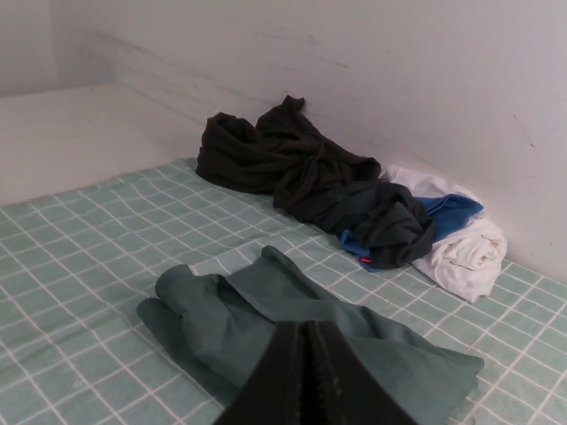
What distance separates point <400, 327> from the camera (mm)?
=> Approximately 605mm.
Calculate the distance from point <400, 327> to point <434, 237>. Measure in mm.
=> Approximately 244mm.
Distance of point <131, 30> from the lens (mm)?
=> Approximately 1400mm.
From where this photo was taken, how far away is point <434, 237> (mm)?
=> Approximately 810mm.
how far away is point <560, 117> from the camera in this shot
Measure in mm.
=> Approximately 732mm.
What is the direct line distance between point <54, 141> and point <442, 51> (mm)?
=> Approximately 794mm.
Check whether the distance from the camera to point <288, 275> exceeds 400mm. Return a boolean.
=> True
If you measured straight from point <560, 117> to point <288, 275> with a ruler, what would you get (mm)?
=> Approximately 429mm.
